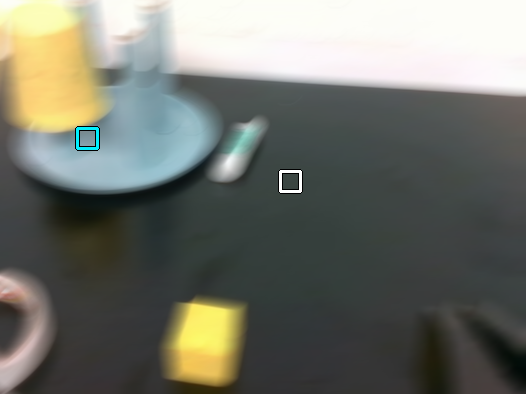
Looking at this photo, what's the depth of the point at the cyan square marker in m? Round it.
0.52
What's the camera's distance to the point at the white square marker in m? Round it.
0.49
